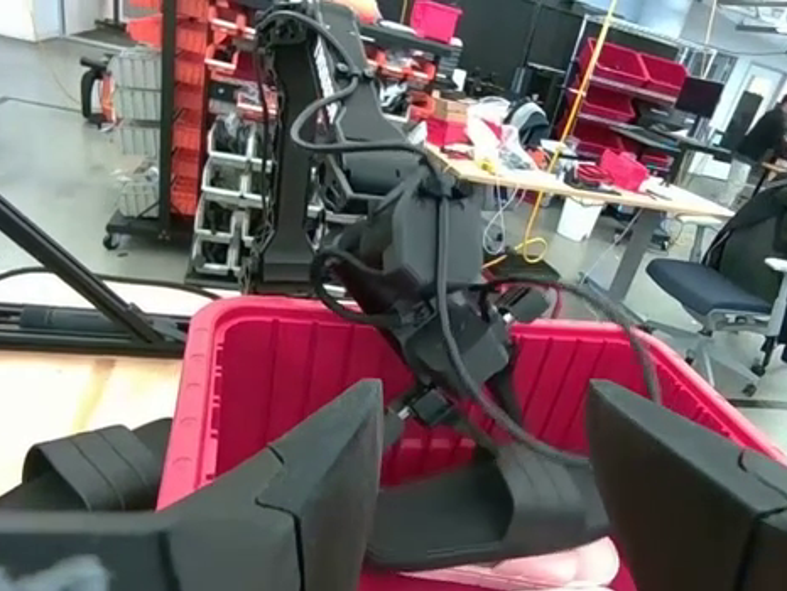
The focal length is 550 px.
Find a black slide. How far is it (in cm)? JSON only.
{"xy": [512, 507], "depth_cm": 44.9}
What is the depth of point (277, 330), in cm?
43.3
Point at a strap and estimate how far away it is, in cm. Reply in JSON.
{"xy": [549, 504], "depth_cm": 42.8}
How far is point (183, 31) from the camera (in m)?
1.96
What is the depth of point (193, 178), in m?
2.24
